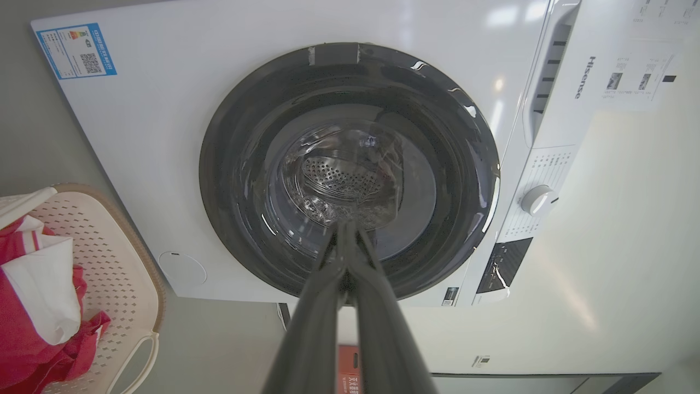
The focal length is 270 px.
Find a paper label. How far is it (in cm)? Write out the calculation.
Pixel: (74, 44)
Edges: (72, 26), (80, 77)
Size in pixels = √((80 − 72)² + (77 − 26)²) = 52 px
Real size ≈ 7.1 cm
Distance from the camera = focal length × real size ÷ size in pixels = 270 × 7.1 ÷ 52 = 36.9 cm
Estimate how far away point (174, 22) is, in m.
0.342
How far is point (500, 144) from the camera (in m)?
0.402
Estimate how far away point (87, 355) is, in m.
0.366
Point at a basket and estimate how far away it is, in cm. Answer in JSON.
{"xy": [69, 206], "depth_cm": 34.6}
